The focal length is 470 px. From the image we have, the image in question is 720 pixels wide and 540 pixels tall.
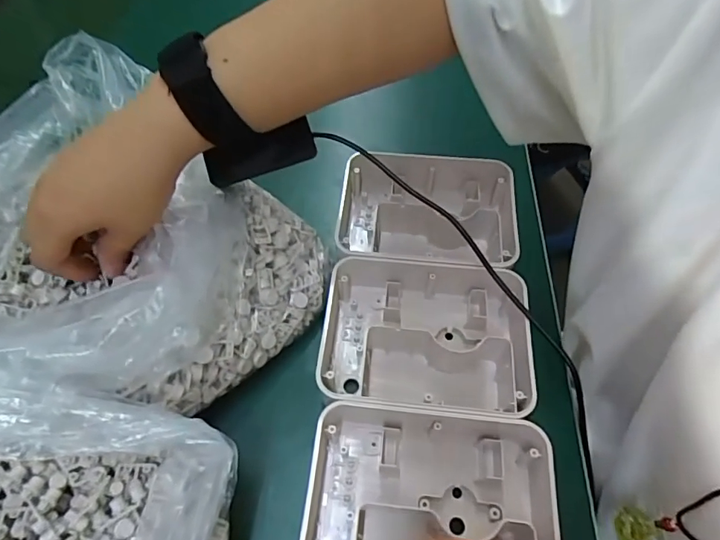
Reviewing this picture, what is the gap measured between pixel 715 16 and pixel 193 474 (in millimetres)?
284

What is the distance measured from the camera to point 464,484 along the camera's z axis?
0.921 ft

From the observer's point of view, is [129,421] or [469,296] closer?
[129,421]

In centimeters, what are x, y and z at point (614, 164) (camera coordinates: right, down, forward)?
(12.5, -5.2, 23.1)

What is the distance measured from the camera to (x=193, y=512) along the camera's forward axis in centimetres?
21.2

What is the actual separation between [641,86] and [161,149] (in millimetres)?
228

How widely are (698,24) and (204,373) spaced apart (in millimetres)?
282

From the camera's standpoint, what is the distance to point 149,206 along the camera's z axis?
25.8cm

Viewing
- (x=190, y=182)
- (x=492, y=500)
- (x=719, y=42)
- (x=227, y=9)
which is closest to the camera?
(x=719, y=42)

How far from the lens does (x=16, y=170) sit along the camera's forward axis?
315mm

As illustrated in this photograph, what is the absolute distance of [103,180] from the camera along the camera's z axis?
23.6 centimetres

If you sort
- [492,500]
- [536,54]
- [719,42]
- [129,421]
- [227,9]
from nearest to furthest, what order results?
[719,42] < [129,421] < [536,54] < [492,500] < [227,9]

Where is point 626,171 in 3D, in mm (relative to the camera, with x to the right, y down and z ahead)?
(129, -47, 226)

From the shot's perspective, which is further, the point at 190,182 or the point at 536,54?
the point at 190,182

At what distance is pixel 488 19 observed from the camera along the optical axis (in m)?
0.236

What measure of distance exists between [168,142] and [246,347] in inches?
4.96

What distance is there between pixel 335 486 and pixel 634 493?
160 mm

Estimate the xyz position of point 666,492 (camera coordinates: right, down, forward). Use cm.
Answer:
(13.7, 10.0, 21.3)

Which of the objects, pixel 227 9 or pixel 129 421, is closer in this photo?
pixel 129 421

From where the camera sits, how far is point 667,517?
0.209 metres

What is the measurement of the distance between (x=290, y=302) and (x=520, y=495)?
0.180m

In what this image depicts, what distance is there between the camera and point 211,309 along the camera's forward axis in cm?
26.5

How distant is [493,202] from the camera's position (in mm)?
380
